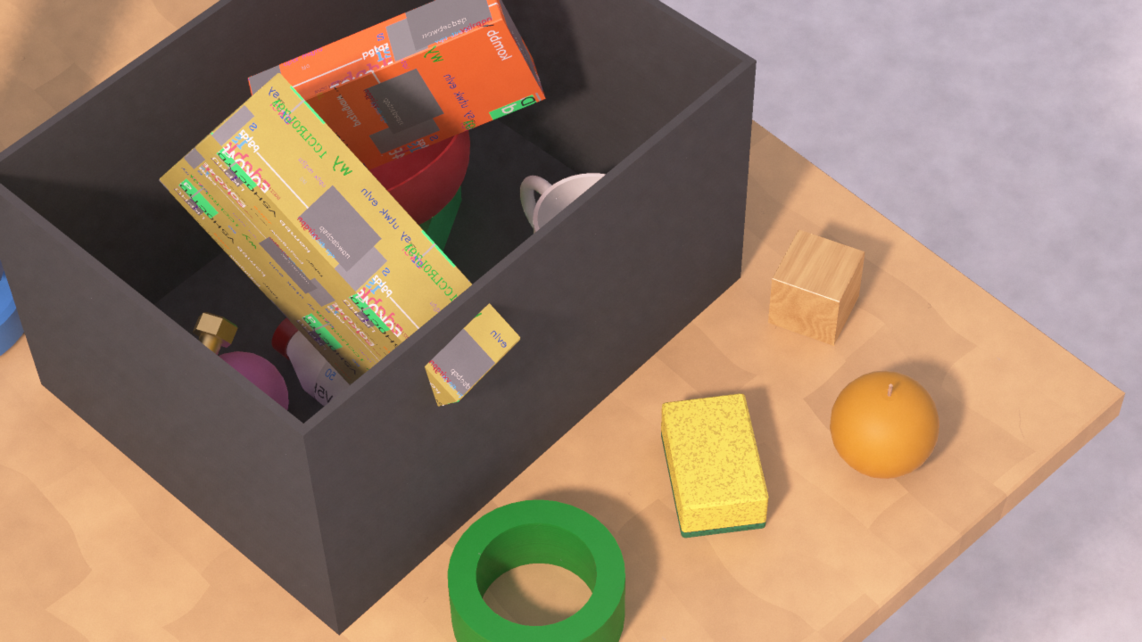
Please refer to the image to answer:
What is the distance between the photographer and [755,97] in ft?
9.51

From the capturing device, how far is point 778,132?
2.86 metres

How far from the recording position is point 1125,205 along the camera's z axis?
277.8 centimetres

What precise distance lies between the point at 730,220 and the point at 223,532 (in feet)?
1.33

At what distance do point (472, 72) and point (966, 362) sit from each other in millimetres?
403

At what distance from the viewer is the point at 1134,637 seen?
2.40 meters

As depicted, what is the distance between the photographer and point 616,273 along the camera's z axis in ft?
4.83

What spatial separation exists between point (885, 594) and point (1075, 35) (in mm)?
1660

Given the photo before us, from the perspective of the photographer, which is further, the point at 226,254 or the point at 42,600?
the point at 226,254

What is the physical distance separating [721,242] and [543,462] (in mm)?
198

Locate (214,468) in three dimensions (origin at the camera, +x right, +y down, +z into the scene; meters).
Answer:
(-0.224, 0.093, 1.423)

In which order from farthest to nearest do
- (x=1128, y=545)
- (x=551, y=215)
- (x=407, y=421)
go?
1. (x=1128, y=545)
2. (x=551, y=215)
3. (x=407, y=421)

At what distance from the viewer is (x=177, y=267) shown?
5.302 ft

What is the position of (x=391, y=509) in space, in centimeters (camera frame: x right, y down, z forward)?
(-11.2, 11.7, 141.0)

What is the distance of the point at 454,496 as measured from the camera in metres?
1.47

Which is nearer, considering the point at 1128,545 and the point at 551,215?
the point at 551,215

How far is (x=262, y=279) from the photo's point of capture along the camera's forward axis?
4.782 ft
